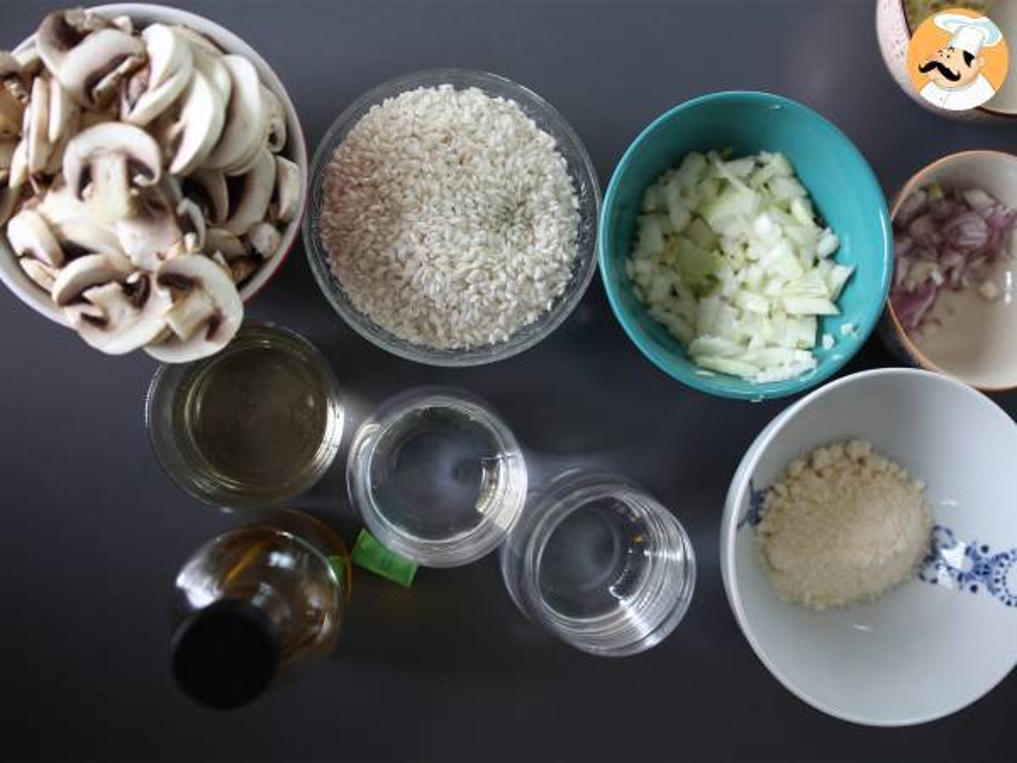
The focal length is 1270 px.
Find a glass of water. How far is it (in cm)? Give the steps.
Location: (599, 565)
Opposite edges: (522, 516), (683, 616)
Size in the image = sqrt((683 - 522)^2 + (616 - 516)^2) = 190 px
Real size ≈ 8.9 cm
Depth = focal length * real size / size in the image = 1270 * 8.9 / 190 = 59.5 cm
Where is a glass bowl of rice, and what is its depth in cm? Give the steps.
Location: (453, 216)
Opposite edges: (348, 107), (558, 324)
Size in the image = sqrt((558 - 348)^2 + (324 - 107)^2) = 302 px
Real size ≈ 13.5 cm
Depth = focal length * real size / size in the image = 1270 * 13.5 / 302 = 56.8 cm
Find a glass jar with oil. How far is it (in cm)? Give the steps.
Location: (248, 419)
Opposite edges: (155, 450), (336, 389)
Size in the image = sqrt((336 - 155)^2 + (450 - 389)^2) = 191 px
Real size ≈ 8.9 cm
Depth = focal length * real size / size in the image = 1270 * 8.9 / 191 = 59.2 cm
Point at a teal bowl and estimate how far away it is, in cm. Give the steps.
Location: (829, 197)
Opposite edges: (626, 153), (883, 295)
Size in the image = sqrt((883 - 626)^2 + (295 - 153)^2) = 294 px
Real size ≈ 13.2 cm
Depth = focal length * real size / size in the image = 1270 * 13.2 / 294 = 57.0 cm
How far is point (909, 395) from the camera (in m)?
0.578
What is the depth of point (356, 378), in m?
0.596
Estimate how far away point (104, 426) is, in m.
0.594
